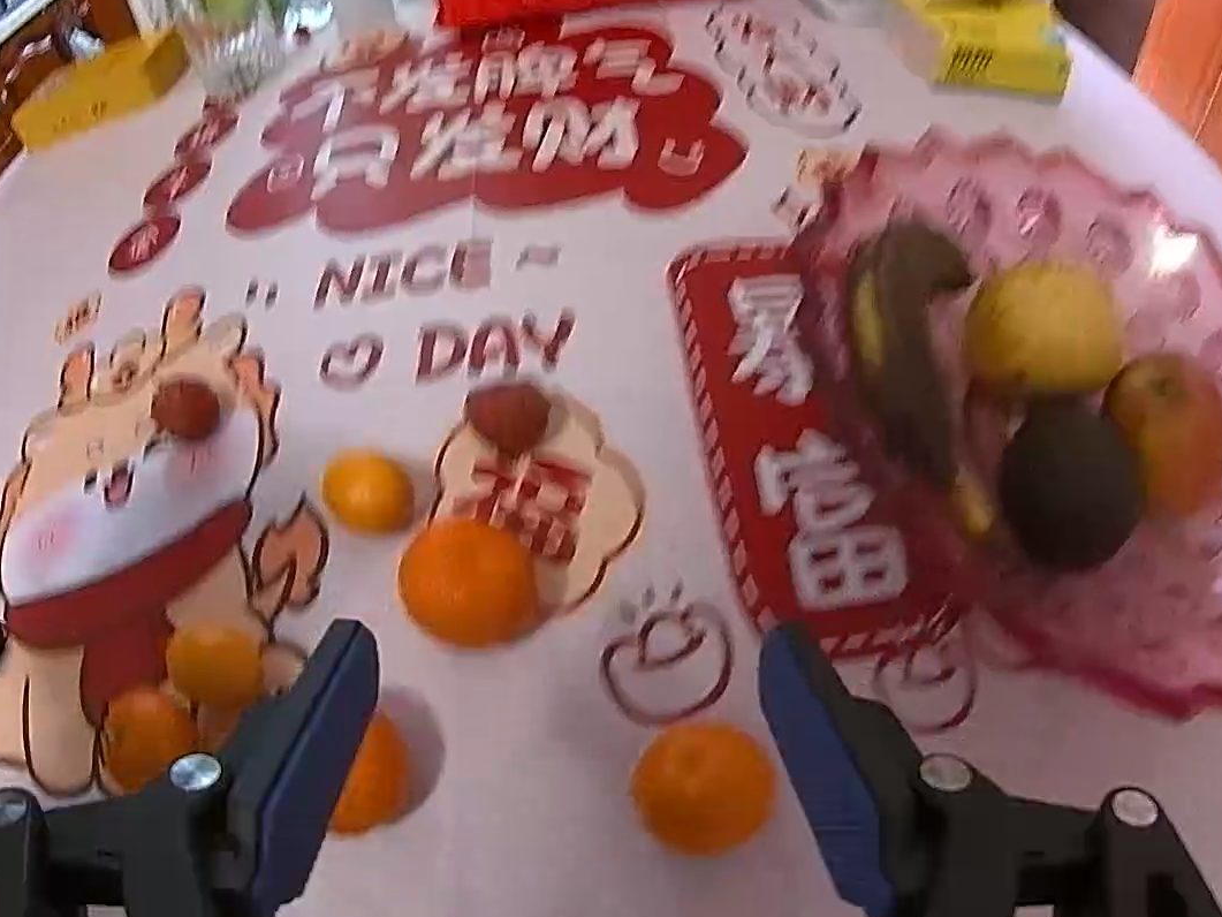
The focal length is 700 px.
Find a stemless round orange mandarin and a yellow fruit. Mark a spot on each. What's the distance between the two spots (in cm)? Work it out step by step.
Stemless round orange mandarin: pixel (465, 576), depth ≈ 21.1 cm
Yellow fruit: pixel (1041, 326), depth ≈ 22.1 cm
Gap across the image ≈ 22.7 cm
Depth gap = 22.1 − 21.1 = 1.0 cm
Distance = √(gap across the image² + depth gap²) = √(22.7² + 1.0²) = 22.7 cm
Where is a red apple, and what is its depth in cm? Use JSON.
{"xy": [1163, 399], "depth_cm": 20.1}
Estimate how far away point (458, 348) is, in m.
0.311
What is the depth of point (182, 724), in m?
0.200
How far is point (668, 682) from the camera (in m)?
0.223
